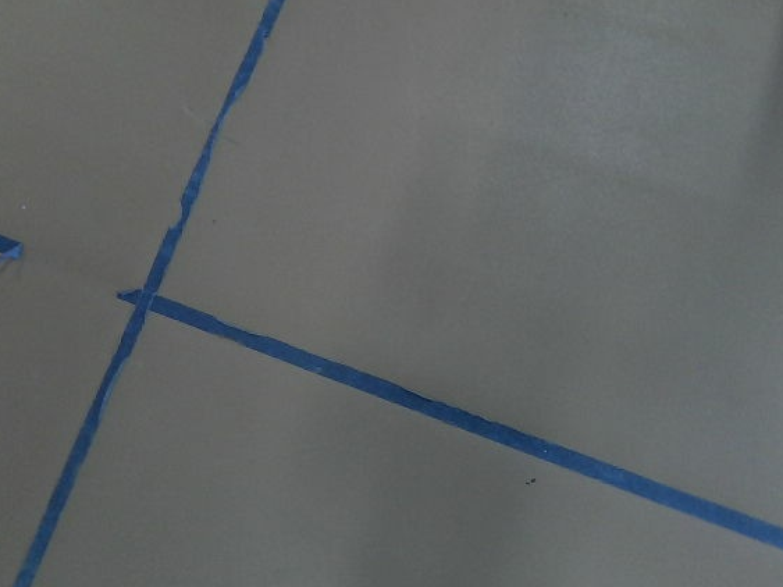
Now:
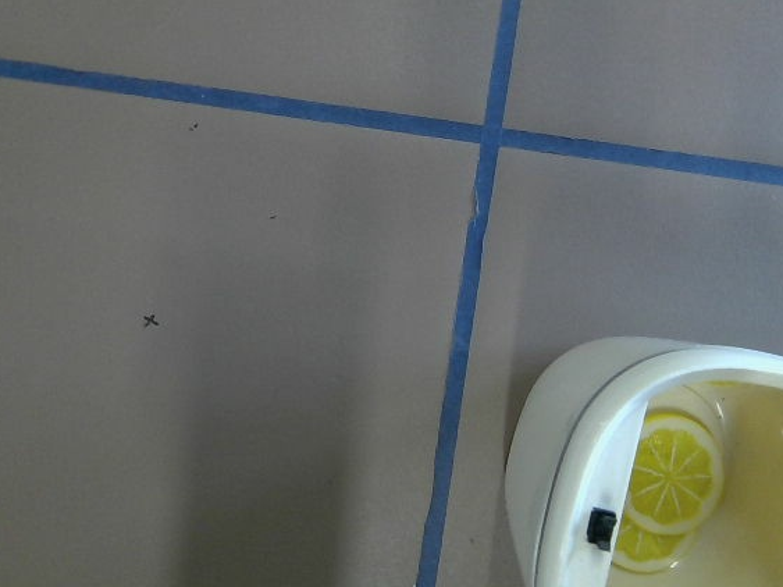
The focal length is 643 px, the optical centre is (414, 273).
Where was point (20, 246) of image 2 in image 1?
[332, 567]
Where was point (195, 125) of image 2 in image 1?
[533, 482]
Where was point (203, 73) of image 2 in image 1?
[551, 428]
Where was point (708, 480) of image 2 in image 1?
out of view
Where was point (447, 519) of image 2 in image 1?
out of view
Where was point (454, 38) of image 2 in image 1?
out of view
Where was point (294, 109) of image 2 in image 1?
[640, 488]
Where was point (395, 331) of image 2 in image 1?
out of view
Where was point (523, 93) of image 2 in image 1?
out of view
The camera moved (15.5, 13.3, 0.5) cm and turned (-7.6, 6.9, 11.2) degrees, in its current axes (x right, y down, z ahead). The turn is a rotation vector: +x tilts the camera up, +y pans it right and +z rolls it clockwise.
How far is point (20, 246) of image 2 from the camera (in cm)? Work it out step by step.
Same point in image 1: (332, 567)
Lens distortion: small
Corrected for the turn = (332, 567) rotated by (7.6, -6.9, -11.2) degrees = (308, 491)
Disparity in x = 308 − 20 = 288 px
Pixels from centre = 308 − 414 = -106 px
Depth = (focal length × move right − pixels from centre × move ahead) / disparity = (643 × 15.5 − (-106) × 0.5) / 288 = (9966.5 − (-53)) / 288 = 10019.5 / 288 = 34.8 cm
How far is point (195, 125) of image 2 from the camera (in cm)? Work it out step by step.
Same point in image 1: (533, 482)
Lens distortion: small
Corrected for the turn = (533, 482) rotated by (7.6, -6.9, -11.2) degrees = (480, 371)
Disparity in x = 480 − 195 = 285 px
Pixels from centre = 480 − 414 = 66 px
Depth = (focal length × move right − pixels from centre × move ahead) / disparity = (643 × 15.5 − 66 × 0.5) / 285 = (9966.5 − 33) / 285 = 9933.5 / 285 = 34.9 cm
